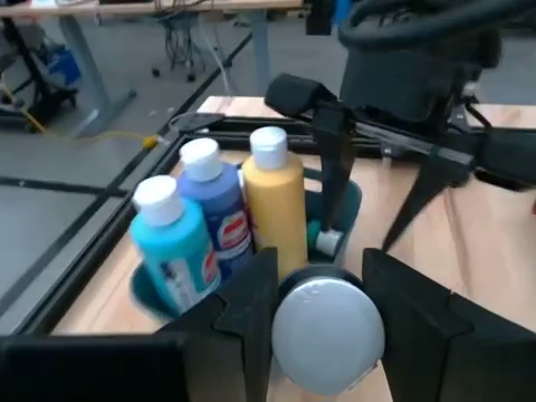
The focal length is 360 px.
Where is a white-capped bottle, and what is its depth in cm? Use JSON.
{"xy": [327, 333], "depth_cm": 8.4}
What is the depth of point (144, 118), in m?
2.551
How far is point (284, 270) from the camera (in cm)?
34.3
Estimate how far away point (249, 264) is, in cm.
9.3
